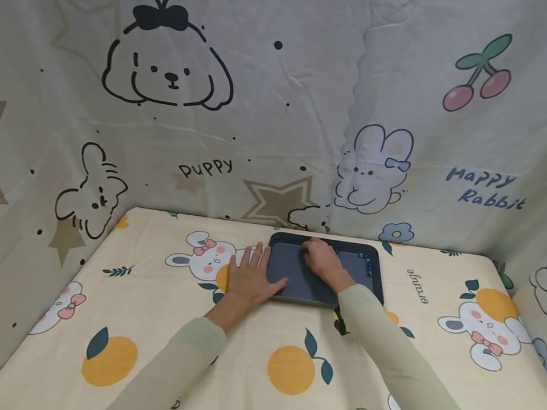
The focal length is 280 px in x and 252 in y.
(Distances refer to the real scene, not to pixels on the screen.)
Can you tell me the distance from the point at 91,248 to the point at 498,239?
39.52 inches

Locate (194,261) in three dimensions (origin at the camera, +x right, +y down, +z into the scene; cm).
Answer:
(-18.5, 14.8, 67.4)

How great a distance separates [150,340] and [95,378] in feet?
0.31

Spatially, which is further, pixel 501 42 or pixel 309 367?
pixel 309 367

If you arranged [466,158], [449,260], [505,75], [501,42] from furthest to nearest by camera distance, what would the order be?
[449,260] > [466,158] > [505,75] > [501,42]

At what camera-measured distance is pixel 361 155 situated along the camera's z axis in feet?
1.92

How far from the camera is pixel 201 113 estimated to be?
570 mm

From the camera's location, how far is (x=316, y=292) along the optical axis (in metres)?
0.62

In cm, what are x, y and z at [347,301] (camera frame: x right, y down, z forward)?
(12.9, 18.7, 48.0)

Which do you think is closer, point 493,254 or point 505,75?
point 505,75

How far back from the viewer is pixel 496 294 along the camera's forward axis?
0.64m

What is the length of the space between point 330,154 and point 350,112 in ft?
0.34

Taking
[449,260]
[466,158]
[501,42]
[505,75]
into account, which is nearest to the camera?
[501,42]

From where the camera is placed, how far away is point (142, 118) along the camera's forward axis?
0.60 meters

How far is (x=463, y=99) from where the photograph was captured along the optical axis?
18.43 inches

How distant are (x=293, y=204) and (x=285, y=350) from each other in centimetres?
35.7

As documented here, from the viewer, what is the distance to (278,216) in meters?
0.75

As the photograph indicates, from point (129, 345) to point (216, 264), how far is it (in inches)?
9.04

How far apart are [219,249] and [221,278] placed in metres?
0.09

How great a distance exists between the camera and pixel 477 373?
0.52m

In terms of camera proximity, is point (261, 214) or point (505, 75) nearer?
point (505, 75)

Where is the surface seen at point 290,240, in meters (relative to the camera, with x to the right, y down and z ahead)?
(0.045, 0.100, 0.717)

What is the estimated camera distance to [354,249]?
28.29 inches
